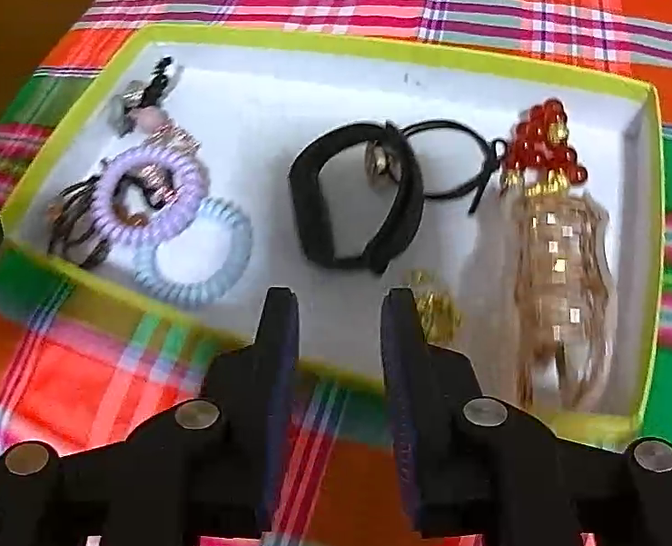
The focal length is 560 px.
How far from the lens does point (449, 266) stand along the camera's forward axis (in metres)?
0.223

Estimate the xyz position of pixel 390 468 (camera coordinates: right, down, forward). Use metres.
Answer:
(0.019, 0.071, 0.192)

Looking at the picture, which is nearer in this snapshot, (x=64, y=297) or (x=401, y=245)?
(x=401, y=245)

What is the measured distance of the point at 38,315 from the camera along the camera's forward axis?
243 millimetres

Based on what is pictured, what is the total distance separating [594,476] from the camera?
7.5 cm

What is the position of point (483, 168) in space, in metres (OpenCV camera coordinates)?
(0.065, -0.045, 0.238)

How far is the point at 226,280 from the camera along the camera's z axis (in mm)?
236

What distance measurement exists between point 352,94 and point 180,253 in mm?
118

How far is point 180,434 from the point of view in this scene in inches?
3.13

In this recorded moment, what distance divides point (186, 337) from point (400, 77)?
0.159 m

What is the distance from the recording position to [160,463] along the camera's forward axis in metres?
0.074

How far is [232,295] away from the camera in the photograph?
233mm

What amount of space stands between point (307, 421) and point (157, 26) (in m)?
0.233

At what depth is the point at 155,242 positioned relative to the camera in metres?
0.251

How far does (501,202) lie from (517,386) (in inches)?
4.08

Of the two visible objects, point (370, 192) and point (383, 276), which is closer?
point (383, 276)

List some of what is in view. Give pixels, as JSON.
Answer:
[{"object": "thin black hair tie", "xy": [452, 161]}]

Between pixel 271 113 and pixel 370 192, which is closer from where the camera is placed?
pixel 370 192
